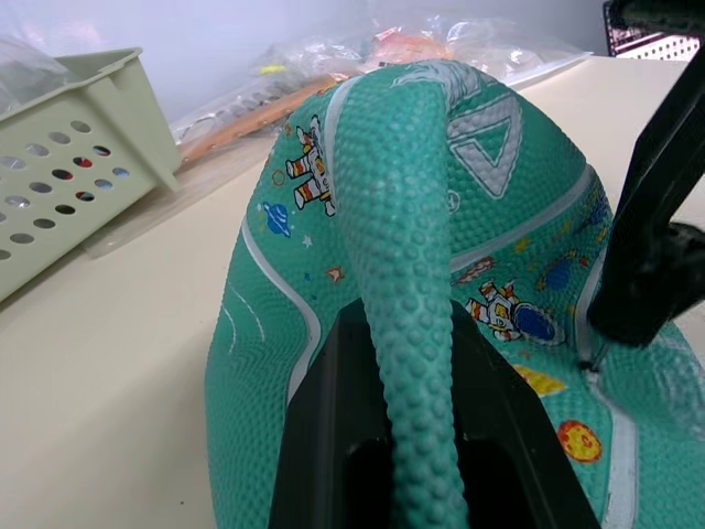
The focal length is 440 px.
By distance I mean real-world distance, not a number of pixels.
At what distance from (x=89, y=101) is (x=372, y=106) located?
1.091 ft

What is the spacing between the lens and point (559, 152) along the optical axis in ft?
0.39

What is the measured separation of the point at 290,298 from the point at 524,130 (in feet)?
0.25

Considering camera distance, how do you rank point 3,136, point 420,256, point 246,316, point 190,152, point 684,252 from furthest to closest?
point 190,152 → point 3,136 → point 246,316 → point 684,252 → point 420,256

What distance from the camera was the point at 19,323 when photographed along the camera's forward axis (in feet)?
0.98

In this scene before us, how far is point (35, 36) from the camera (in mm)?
488

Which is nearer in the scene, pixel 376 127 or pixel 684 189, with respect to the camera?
pixel 376 127

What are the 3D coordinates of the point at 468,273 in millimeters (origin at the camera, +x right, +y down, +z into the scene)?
(30, 2, 112)

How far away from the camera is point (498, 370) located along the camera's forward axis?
6.3 cm

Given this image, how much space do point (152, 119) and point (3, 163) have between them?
0.403ft

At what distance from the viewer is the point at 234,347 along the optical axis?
5.14 inches

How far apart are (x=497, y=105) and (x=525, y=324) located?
2.31 inches

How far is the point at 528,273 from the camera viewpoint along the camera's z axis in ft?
0.39

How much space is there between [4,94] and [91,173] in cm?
7.8

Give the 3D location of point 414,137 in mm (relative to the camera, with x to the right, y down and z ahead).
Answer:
(10, -20, 69)

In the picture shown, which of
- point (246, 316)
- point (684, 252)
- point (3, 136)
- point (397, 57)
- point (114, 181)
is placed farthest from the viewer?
point (397, 57)

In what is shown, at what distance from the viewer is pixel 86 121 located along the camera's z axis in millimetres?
323

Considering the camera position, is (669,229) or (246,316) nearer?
(669,229)

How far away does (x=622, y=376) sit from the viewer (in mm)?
110

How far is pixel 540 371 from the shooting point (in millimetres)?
110

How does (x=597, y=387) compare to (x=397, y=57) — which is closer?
(x=597, y=387)

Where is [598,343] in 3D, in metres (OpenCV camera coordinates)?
(0.067, 0.021, 0.117)

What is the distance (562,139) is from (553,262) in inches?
1.37
